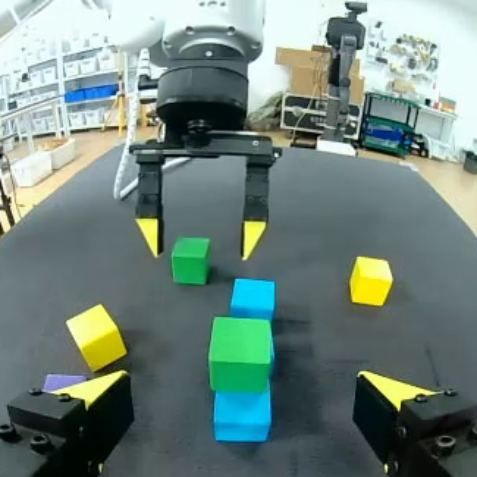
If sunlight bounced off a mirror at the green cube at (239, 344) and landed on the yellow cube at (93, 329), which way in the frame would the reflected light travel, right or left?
Left
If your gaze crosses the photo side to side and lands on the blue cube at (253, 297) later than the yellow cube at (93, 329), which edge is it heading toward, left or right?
Right
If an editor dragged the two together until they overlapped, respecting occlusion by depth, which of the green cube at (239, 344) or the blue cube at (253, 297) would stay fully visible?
The green cube
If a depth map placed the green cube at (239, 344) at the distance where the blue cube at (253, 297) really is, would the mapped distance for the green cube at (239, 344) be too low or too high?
Too high
